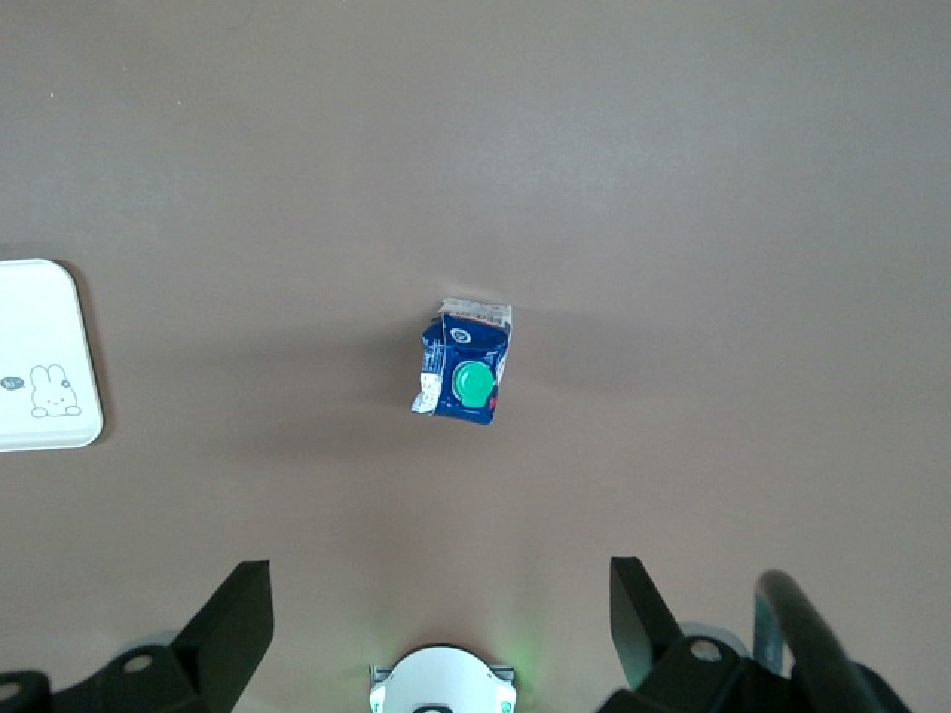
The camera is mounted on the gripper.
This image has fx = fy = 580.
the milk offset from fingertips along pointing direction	28.3 centimetres
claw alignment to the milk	right 0.6 centimetres, up 0.8 centimetres
